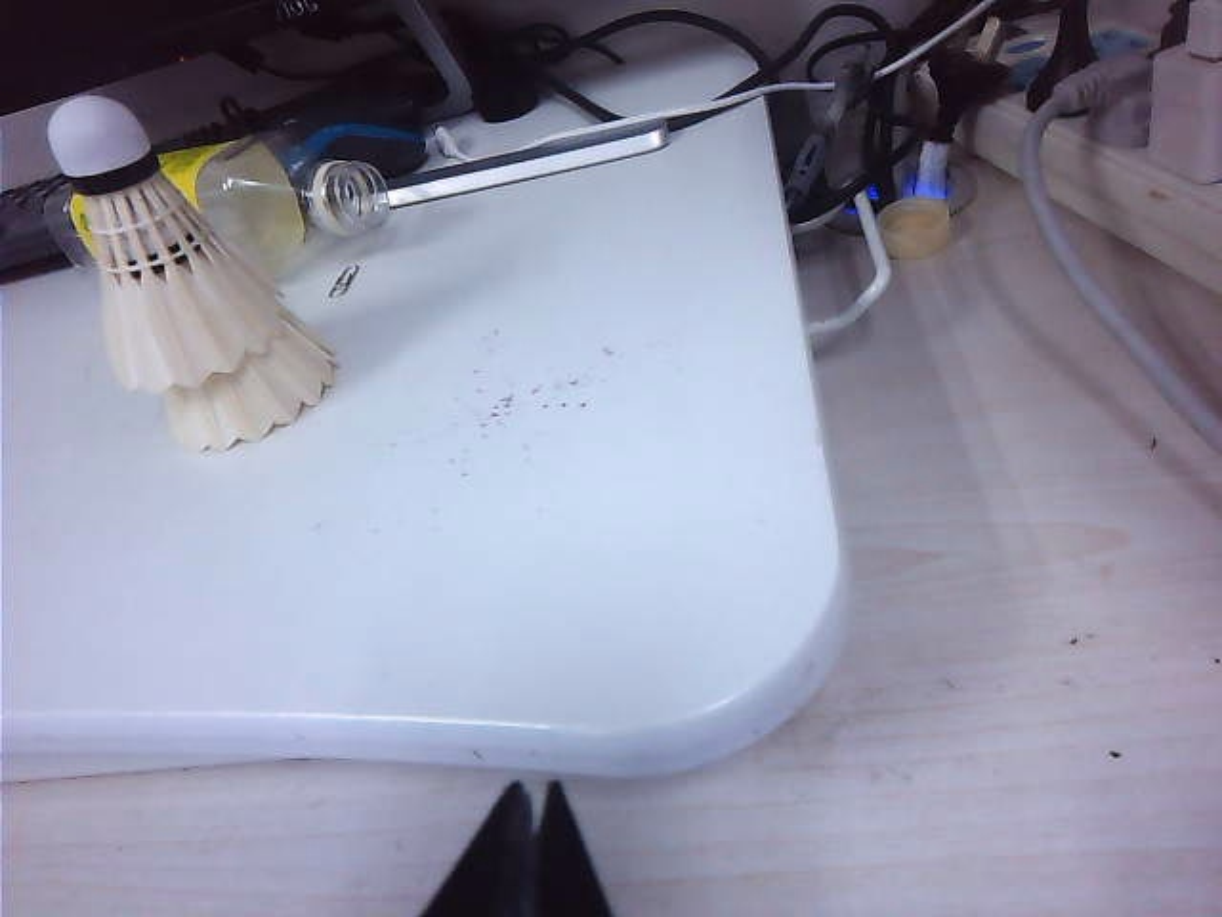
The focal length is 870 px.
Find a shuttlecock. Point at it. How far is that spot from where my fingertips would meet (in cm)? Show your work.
Where the fingertips would meet: at (540, 793), depth ≈ 9.6 cm
Shuttlecock: at (197, 329), depth ≈ 28.2 cm
Forward = object depth - fingertip depth = 28.2 - 9.6 = 18.6 cm
Right of the fingertips ≈ -12.8 cm
Down from the fingertips ≈ -7.8 cm
Straight-line distance = √(forward² + right² + down²) = √(18.6² + (-12.8)² + (-7.8)²) = 23.9 cm
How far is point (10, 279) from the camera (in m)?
0.520
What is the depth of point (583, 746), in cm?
18.2
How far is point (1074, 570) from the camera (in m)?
0.249
